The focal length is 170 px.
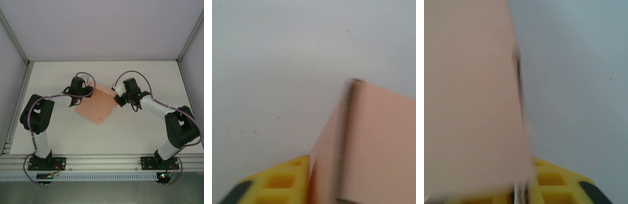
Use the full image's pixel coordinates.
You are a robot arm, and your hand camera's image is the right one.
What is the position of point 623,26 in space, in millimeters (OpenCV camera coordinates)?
(138, -107, 240)

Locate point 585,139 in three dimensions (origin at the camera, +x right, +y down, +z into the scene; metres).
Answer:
(0.067, 0.042, 0.190)

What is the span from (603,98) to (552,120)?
0.231ft

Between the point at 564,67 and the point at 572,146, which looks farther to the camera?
the point at 564,67

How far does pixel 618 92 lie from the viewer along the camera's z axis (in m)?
0.21

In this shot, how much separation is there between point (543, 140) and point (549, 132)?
12 millimetres

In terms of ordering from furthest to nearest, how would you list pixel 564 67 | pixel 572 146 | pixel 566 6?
1. pixel 566 6
2. pixel 564 67
3. pixel 572 146

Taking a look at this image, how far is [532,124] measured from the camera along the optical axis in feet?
0.62

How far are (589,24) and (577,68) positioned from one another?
0.242 ft

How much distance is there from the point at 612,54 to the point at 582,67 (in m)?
0.05

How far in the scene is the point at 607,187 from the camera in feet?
0.58

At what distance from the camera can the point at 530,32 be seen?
225 millimetres

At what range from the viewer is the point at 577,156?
184mm

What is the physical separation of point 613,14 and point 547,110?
0.576 feet

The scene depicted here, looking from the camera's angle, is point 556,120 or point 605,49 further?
point 605,49

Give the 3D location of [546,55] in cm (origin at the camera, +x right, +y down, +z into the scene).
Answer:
(2.6, -6.0, 21.7)

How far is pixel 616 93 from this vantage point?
0.688 ft

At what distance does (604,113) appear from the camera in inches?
7.91

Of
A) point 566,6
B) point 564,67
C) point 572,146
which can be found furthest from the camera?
point 566,6

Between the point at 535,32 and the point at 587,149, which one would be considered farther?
the point at 535,32

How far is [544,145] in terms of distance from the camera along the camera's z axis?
0.18m

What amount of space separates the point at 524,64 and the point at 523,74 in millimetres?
14

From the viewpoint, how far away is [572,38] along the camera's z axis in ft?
0.75
